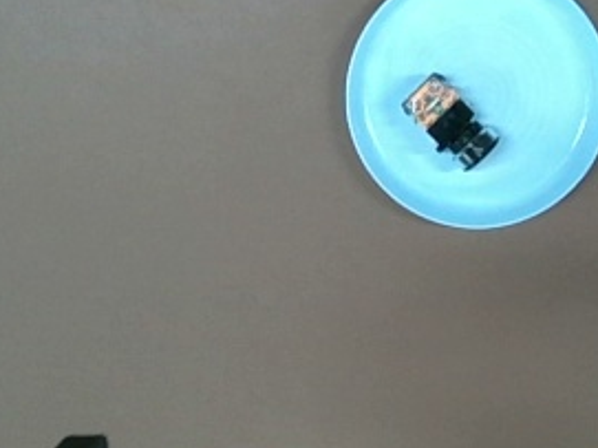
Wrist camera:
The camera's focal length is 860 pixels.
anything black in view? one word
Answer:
Yes
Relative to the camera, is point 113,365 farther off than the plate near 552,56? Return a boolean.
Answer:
True
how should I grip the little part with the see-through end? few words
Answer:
Gently, across its sides
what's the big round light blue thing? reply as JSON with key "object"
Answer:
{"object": "plate"}
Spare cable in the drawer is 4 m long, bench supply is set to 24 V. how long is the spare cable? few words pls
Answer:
4 m
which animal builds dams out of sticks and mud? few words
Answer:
The beaver
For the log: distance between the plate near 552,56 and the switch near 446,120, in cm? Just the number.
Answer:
9.2
